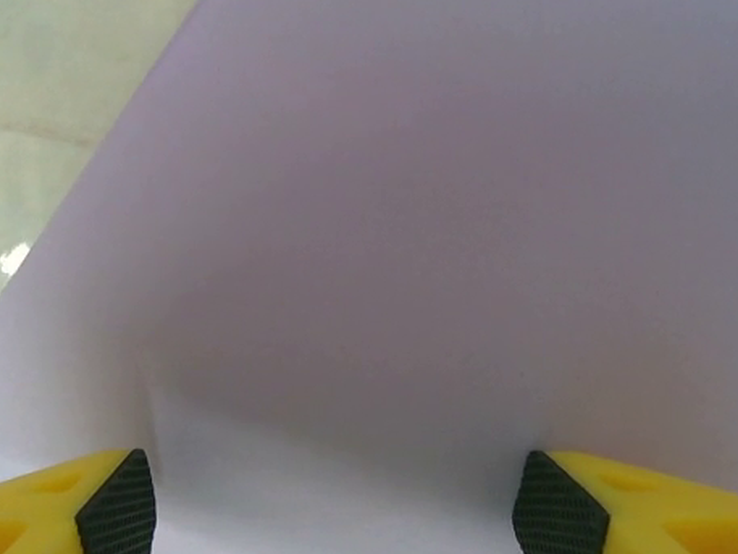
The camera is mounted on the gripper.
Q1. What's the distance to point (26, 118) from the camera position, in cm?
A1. around 8.2 cm

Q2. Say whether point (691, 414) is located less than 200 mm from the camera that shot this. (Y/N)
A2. Y

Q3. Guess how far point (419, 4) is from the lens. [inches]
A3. around 2.9 in

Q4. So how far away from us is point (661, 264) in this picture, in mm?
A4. around 82 mm

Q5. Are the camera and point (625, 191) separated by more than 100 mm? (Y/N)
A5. N

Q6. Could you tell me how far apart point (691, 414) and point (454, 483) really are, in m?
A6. around 0.033 m

